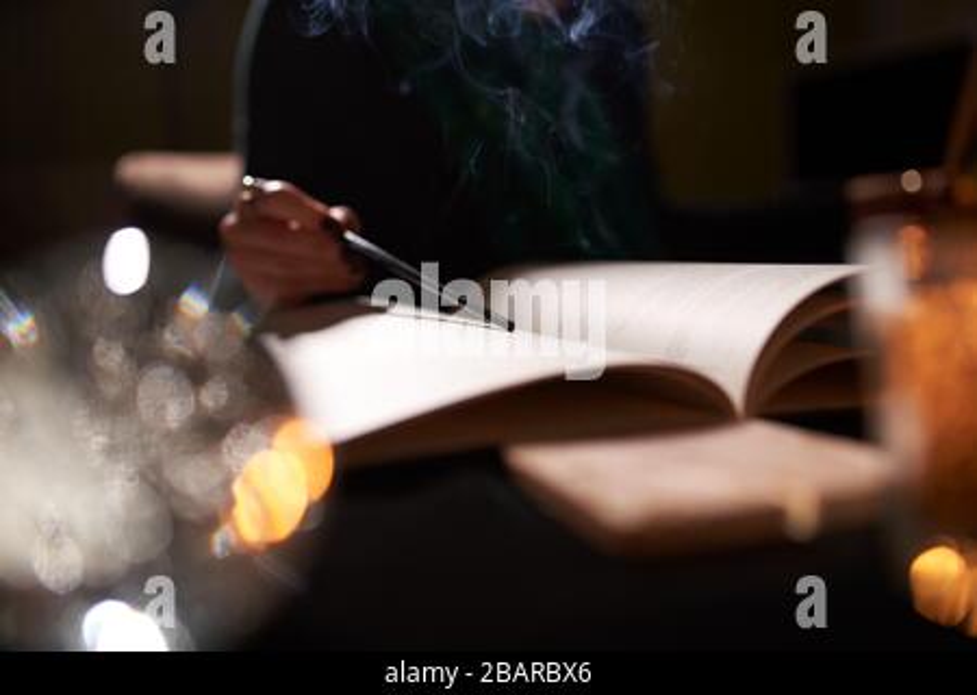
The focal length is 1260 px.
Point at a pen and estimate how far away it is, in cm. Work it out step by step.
Position in the image: (398, 268)
Edge pixels: (244, 181), (511, 331)
Size in pixels = √((511 − 244)² + (331 − 181)²) = 306 px
Real size ≈ 14.0 cm
Distance = focal length × real size / size in pixels = 1260 × 14.0 / 306 = 57.6 cm
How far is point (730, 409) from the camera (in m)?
0.440
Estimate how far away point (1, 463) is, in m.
0.462
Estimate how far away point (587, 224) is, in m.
0.728
